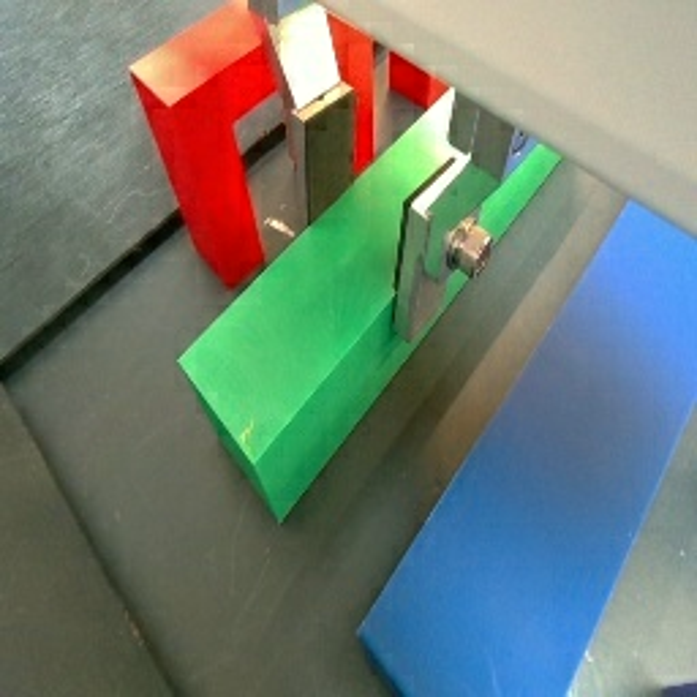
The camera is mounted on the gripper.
- Estimate the distance that separates the spot at [428, 151] and the blue forked block near [543, 466]. In cm, please. Round it. Digits only.
= 11
- Give the depth of the blue forked block near [543, 466] relative to the camera. In cm, please. Round it. Digits only.
= 10
- Is the spot at [243, 673] out past 20 centimeters from the camera?
= nope
